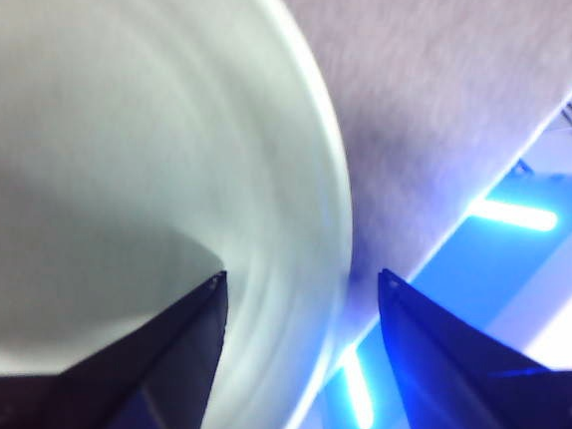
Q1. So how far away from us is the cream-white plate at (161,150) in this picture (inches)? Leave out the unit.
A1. 4.7

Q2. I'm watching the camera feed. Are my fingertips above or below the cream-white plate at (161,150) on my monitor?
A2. below

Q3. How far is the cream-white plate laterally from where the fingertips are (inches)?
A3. 1.5 left

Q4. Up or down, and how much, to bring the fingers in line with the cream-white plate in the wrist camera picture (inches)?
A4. 1.6 up

